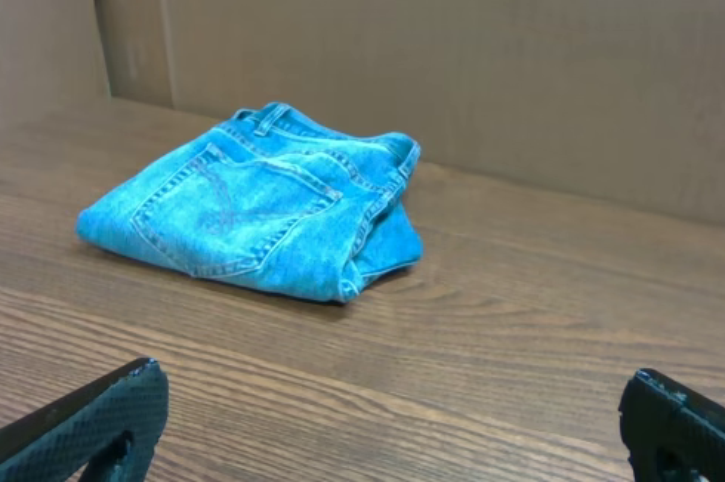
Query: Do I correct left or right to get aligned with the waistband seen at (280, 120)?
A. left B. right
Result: A.
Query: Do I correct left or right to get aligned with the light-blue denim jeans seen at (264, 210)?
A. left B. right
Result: A.
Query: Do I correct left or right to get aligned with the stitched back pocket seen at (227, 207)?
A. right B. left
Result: B.
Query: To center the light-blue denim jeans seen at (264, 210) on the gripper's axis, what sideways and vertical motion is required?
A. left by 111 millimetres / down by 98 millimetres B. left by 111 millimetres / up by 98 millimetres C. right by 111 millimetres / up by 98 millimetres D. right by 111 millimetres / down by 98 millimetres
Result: A.
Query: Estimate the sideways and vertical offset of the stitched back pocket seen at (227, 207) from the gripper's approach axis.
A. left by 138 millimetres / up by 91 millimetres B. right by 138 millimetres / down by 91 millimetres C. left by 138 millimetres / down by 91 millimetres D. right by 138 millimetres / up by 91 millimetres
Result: C.
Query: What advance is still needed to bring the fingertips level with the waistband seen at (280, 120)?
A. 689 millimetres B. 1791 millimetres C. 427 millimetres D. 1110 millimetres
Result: C.
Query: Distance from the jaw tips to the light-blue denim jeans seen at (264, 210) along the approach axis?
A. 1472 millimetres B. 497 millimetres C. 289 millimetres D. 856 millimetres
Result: C.
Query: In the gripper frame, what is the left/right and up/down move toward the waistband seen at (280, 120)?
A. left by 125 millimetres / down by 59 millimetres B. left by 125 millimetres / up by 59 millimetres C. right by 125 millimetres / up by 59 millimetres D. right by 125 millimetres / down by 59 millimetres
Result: A.
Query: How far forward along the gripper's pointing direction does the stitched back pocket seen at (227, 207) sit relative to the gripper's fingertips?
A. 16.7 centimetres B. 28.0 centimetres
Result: B.
